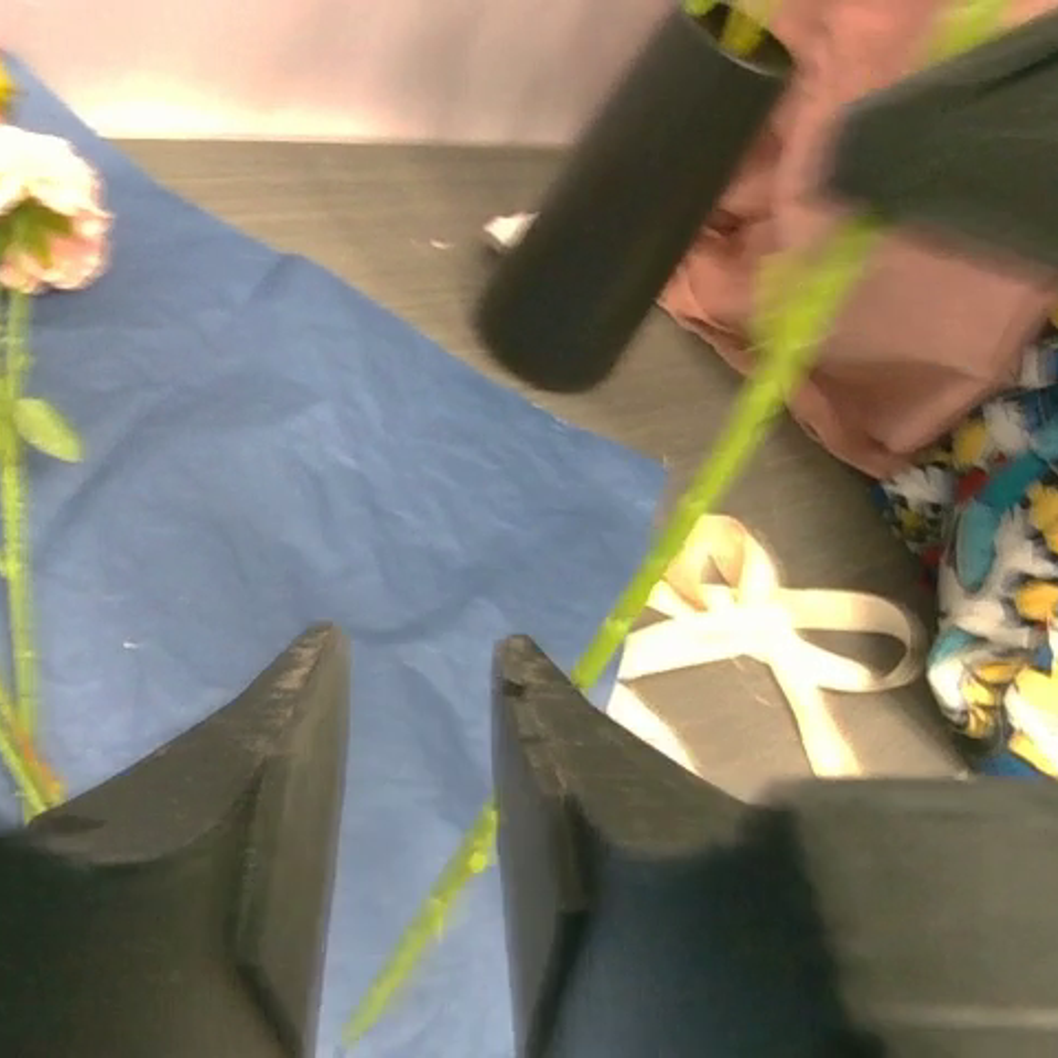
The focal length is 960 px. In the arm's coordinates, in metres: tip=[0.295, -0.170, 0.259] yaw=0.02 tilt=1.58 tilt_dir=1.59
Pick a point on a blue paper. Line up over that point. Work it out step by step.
Blue paper: at (322, 479)
Spot straight below the gripper: (176, 1021)
Gap right in the image ≈ 0.028 m
Gap up in the image ≈ 0.250 m
Image right, in the arm's axes = (cos(yaw), sin(yaw)) = (cos(0.02), sin(0.02)) = (1.000, 0.020)
Image up, in the arm's axes = (-sin(yaw), cos(yaw)) = (-0.020, 1.000)
Move = gap right × image right + gap up × image up = 0.028 × (1.000, 0.020) + 0.250 × (-0.020, 1.000) = (0.023, 0.251) m
New position = tip + move = (0.295, -0.170) + (0.023, 0.251) = (0.318, 0.081) m
Length of the move = √(0.023² + 0.251²) = 0.252 m
Lined up before moving (within 0.02 m)? 0.252 ≥ 0.02, so no
